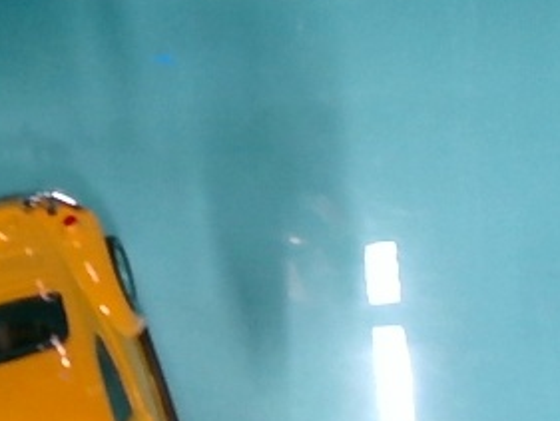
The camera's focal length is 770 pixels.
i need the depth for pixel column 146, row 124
Approximately 17.1 cm.
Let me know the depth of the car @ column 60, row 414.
Approximately 13.8 cm.
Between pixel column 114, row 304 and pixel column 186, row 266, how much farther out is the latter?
Approximately 2.9 cm.
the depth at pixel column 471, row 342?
Approximately 19.3 cm.
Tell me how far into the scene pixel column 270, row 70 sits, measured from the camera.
Approximately 17.2 cm.
